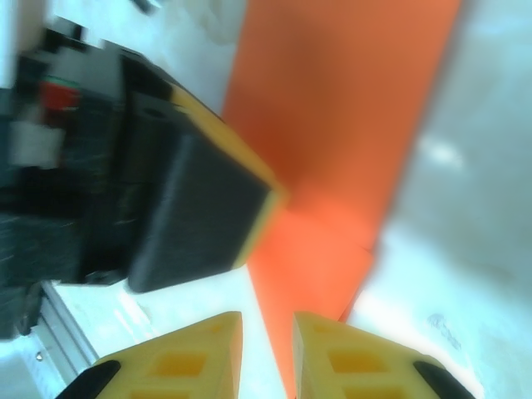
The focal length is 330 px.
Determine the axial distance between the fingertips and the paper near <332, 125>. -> 66 mm
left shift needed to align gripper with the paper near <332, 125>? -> nope
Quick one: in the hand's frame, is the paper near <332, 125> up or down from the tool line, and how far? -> up 43 mm
